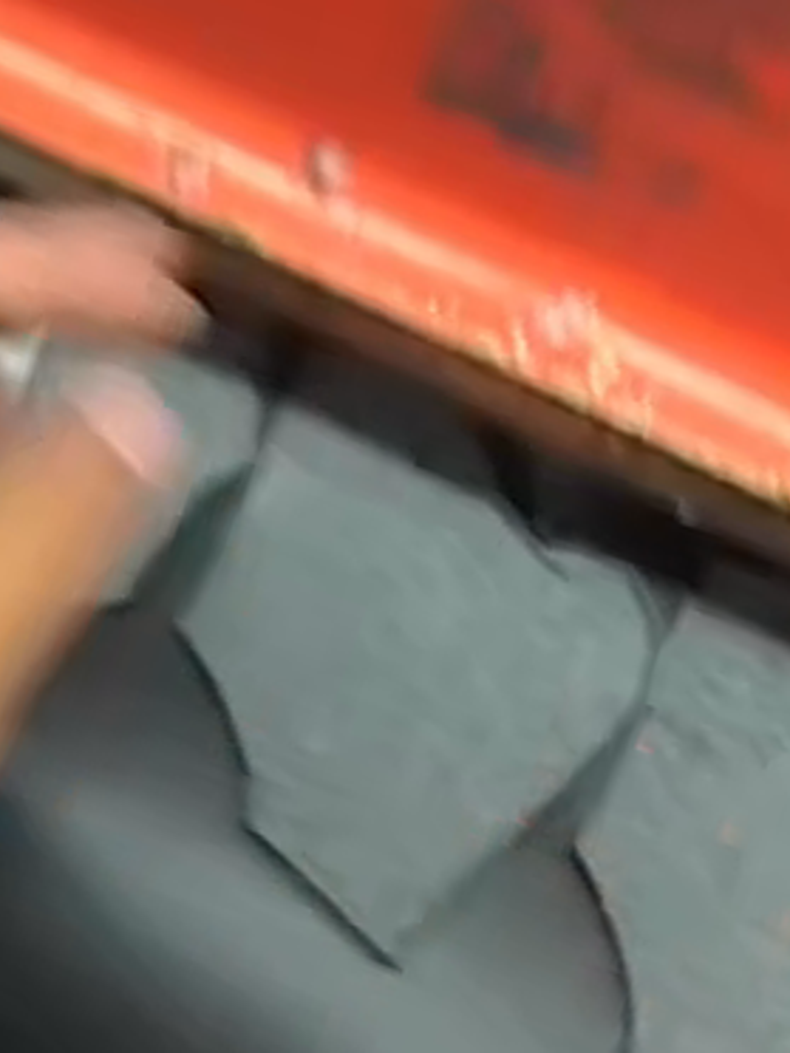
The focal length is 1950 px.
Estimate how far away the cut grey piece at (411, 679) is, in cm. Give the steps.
Endpoints: (265, 414), (609, 743)
Real size: about 10.6 cm
Size in pixels = sqrt((609 - 265)^2 + (743 - 414)^2) = 476 px
Distance from the camera = focal length * real size / size in pixels = 1950 * 10.6 / 476 = 43.4 cm
